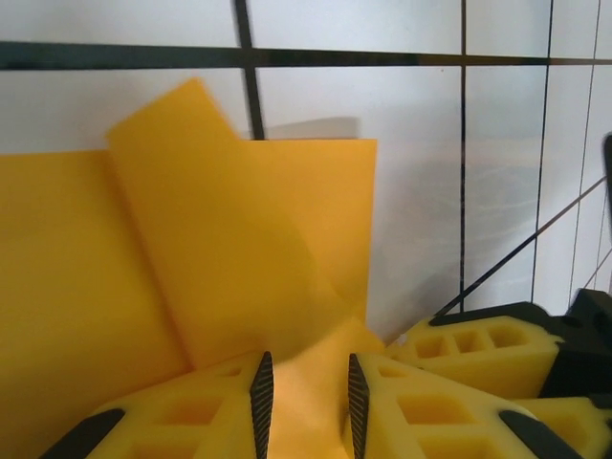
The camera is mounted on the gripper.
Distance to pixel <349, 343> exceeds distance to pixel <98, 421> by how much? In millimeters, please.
52 millimetres
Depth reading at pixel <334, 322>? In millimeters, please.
106 millimetres
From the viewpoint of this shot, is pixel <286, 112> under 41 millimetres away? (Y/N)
N
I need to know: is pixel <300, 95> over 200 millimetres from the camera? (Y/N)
N
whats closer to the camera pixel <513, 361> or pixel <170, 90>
Pixel <170, 90>
